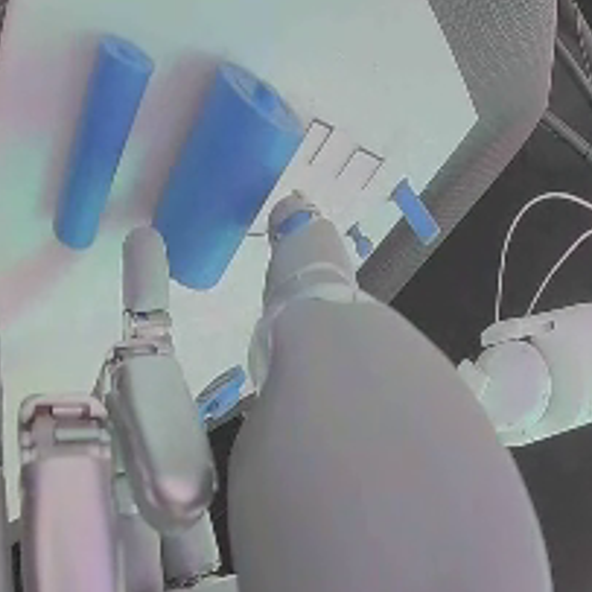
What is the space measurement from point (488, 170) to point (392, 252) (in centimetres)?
23.6

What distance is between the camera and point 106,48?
0.261 feet

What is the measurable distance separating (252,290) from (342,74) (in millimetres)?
130

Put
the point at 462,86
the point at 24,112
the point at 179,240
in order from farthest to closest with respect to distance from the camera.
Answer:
the point at 462,86
the point at 179,240
the point at 24,112

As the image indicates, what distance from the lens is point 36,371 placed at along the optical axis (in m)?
0.151

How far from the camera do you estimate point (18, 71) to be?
0.074 meters

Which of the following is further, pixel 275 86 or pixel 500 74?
pixel 500 74

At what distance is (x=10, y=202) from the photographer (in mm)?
94

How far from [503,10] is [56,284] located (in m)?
0.302

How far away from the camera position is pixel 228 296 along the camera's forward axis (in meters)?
0.240

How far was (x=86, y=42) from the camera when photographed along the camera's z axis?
0.083 metres

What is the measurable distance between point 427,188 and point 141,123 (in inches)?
13.52

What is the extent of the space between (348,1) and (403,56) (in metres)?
0.064

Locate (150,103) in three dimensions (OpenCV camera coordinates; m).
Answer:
(-0.042, -0.048, 0.110)

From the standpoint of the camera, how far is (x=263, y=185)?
0.121m

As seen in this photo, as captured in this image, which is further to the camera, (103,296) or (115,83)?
(103,296)

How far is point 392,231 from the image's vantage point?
1.405 ft

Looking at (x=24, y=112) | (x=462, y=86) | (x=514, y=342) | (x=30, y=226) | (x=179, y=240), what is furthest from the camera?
(x=514, y=342)

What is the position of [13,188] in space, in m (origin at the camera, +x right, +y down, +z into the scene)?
(-0.078, -0.027, 0.092)

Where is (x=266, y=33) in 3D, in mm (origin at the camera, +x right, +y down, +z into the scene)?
(-8, -71, 123)

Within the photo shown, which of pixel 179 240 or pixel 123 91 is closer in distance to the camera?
pixel 123 91

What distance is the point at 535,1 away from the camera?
25.3 cm

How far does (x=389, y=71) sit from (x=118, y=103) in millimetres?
150
